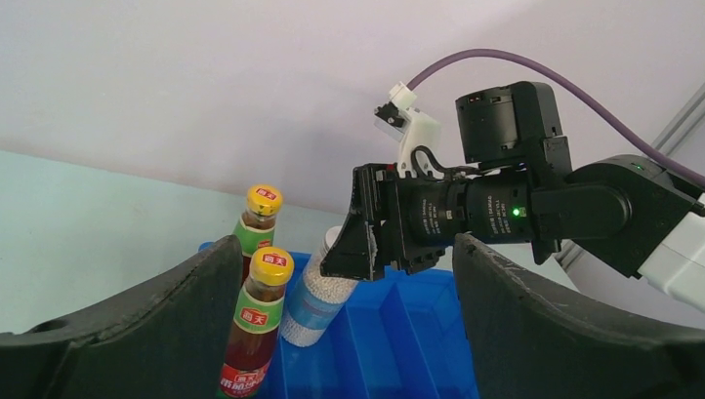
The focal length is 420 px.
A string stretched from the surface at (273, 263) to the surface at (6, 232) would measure 37 cm.
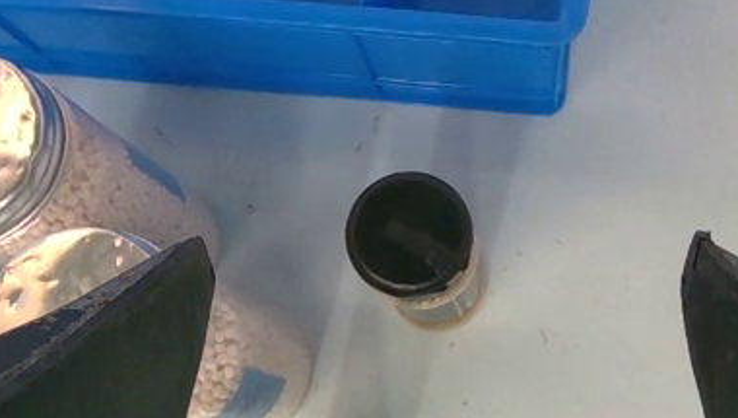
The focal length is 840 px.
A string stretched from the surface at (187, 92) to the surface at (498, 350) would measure 19 cm.
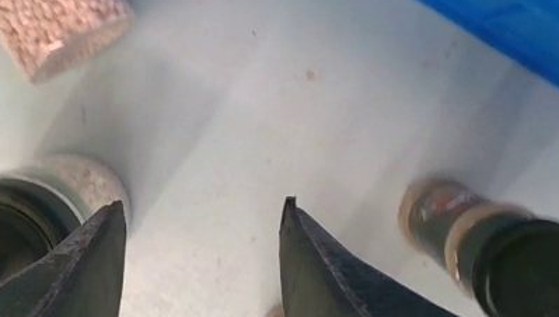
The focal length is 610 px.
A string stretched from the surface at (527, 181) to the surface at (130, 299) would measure 21 cm.
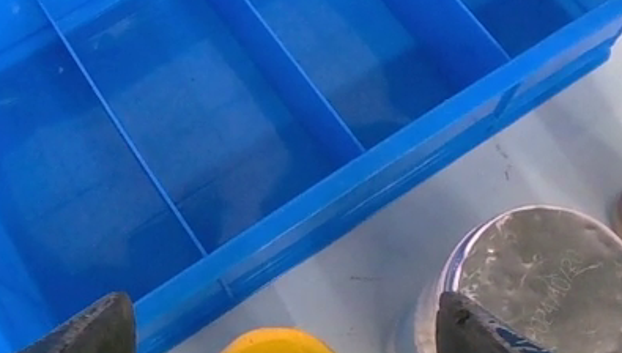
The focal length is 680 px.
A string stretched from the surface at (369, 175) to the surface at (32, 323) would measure 16 cm.
